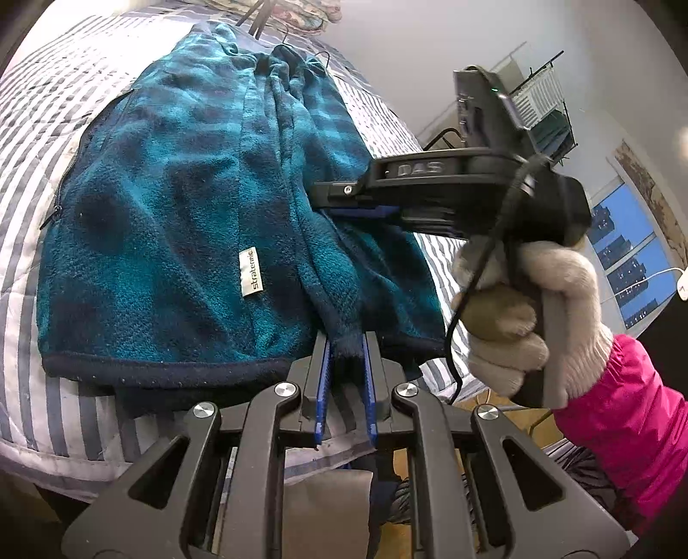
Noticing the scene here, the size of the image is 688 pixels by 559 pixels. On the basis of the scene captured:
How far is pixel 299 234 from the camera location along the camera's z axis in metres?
0.168

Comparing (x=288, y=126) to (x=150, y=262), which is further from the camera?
(x=288, y=126)

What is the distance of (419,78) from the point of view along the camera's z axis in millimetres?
1773

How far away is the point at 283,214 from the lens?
6.65 inches

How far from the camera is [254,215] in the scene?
0.161 m

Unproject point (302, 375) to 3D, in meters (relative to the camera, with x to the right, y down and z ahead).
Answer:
(-0.017, 0.040, 0.098)

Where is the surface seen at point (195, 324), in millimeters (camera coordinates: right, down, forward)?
(-74, 25, 112)

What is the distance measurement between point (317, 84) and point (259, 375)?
422mm

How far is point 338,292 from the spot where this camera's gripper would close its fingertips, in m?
0.033

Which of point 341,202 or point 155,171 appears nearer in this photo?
point 155,171

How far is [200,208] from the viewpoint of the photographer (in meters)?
0.142

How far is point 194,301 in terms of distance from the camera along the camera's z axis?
4.55 inches

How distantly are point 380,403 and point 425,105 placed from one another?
2678 millimetres

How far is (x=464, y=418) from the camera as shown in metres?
0.074

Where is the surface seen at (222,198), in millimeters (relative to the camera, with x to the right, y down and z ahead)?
(-82, -49, 155)

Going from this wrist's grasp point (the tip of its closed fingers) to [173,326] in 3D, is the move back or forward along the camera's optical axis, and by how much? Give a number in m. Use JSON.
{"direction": "back", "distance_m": 0.026}

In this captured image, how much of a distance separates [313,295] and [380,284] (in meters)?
0.061

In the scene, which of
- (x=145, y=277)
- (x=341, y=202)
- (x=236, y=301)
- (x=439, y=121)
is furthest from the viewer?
(x=439, y=121)

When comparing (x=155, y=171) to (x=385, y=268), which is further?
(x=385, y=268)

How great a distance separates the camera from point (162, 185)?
0.417 feet

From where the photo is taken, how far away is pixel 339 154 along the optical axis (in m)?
0.264

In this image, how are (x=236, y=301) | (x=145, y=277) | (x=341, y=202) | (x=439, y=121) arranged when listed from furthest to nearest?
(x=439, y=121)
(x=341, y=202)
(x=236, y=301)
(x=145, y=277)

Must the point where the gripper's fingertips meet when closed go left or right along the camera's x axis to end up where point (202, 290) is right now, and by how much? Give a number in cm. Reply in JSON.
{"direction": "left", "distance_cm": 7.4}

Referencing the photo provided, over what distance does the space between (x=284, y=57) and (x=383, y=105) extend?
0.566 meters

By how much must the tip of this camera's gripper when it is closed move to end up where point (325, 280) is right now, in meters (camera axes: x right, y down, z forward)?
(-0.012, -0.030, 0.024)

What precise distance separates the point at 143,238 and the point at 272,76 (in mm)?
307

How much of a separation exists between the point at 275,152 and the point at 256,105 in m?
0.091
